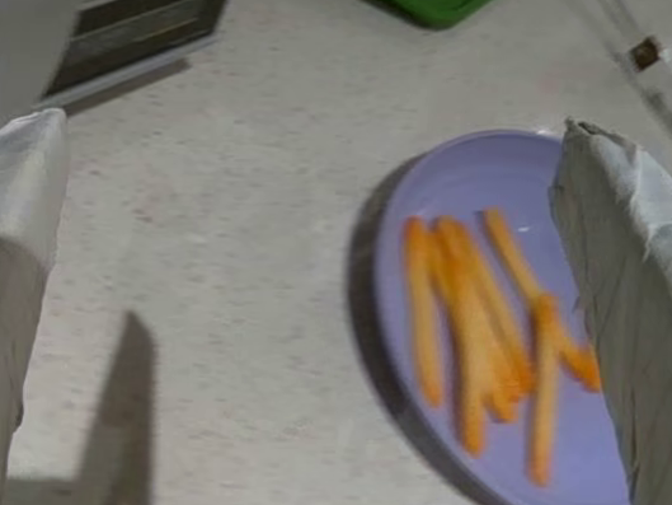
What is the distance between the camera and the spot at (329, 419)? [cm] Depth: 32.8 cm.
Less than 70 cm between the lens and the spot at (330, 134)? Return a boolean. True
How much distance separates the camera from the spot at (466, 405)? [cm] Its depth is about 34.7 cm.
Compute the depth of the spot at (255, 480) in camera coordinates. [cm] Its depth is about 30.6 cm.
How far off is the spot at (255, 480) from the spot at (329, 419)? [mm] It's about 40 mm.
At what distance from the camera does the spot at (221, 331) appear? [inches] It's roughly 12.9 in from the lens.
